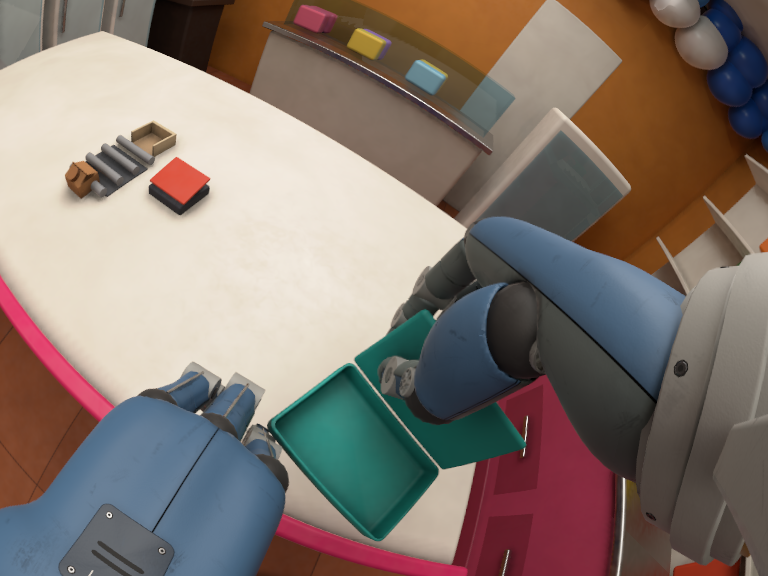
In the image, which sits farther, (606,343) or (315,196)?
(315,196)

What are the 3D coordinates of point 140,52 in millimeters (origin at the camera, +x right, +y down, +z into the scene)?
(-1024, -990, 803)

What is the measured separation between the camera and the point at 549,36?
5.746 ft

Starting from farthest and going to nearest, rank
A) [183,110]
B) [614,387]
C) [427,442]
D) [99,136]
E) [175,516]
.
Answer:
[183,110]
[99,136]
[427,442]
[175,516]
[614,387]

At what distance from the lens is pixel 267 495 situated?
126 millimetres

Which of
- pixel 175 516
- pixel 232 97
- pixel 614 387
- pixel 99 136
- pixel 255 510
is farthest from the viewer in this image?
pixel 232 97

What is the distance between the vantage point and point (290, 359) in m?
0.53

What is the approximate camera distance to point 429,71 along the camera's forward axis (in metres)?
1.90

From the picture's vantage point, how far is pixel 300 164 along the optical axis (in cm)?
83.8

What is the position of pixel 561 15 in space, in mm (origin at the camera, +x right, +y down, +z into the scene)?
(1394, -2141, 1586)

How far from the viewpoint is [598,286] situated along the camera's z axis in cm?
8.1

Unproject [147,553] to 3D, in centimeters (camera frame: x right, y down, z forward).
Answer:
(-8.6, 9.6, 6.4)

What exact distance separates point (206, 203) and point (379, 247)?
43.0 centimetres

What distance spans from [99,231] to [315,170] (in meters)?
0.59

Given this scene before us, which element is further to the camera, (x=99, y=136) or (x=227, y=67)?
(x=227, y=67)

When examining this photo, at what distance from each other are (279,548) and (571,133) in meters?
2.84

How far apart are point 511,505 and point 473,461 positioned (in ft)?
4.45

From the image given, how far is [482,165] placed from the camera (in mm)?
2742

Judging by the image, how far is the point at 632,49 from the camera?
4.977 ft

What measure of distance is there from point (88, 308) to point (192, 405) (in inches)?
16.90

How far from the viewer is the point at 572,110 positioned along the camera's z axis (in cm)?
210.0

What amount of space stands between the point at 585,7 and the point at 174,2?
330.5 cm

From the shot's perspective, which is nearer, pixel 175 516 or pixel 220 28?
pixel 175 516
